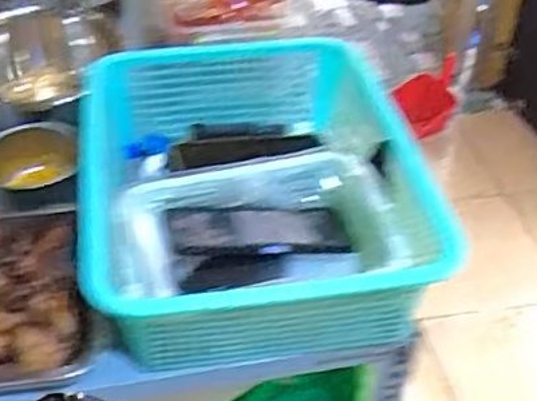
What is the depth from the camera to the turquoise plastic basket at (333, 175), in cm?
73.0
